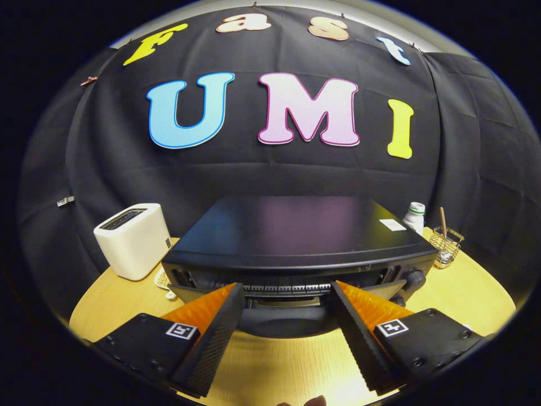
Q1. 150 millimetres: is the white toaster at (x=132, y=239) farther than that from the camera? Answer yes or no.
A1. Yes

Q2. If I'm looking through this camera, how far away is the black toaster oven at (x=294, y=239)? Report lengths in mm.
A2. 213 millimetres

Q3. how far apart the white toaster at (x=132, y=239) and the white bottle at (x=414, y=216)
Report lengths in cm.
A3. 64.8 centimetres

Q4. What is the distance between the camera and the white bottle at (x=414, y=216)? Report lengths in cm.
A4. 31.7 centimetres

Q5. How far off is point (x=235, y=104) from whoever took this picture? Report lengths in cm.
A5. 52.7 centimetres

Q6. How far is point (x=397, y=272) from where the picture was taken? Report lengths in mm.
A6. 162 millimetres

